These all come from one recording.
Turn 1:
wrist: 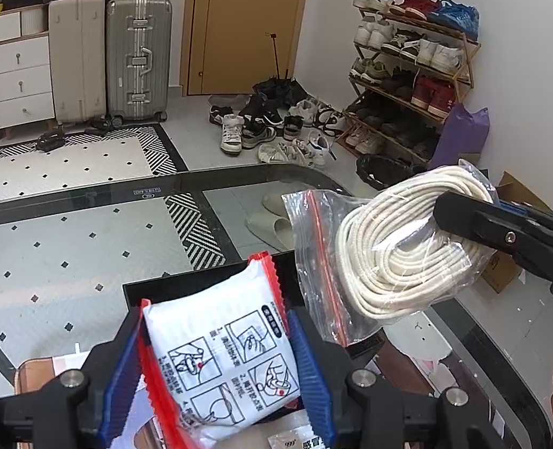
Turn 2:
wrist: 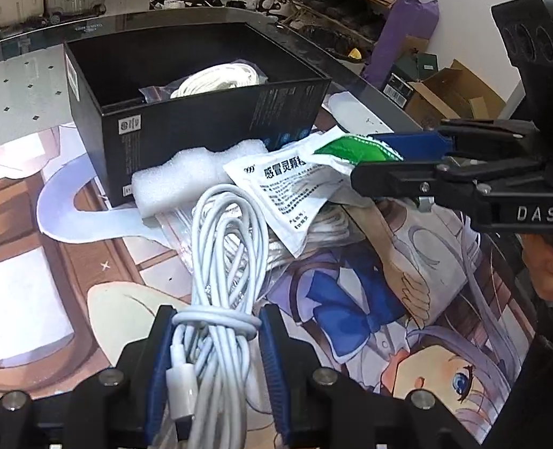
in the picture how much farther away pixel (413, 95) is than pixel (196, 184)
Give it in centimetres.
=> 106.4
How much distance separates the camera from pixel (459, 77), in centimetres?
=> 125.6
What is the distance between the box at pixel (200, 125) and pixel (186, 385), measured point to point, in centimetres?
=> 15.3
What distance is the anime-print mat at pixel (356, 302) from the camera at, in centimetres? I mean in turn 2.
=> 21.1
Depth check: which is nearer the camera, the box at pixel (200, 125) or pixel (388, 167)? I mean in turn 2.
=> pixel (388, 167)
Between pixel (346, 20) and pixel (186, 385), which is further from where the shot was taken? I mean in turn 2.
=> pixel (346, 20)
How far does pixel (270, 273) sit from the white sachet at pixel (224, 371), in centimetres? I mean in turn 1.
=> 4.0
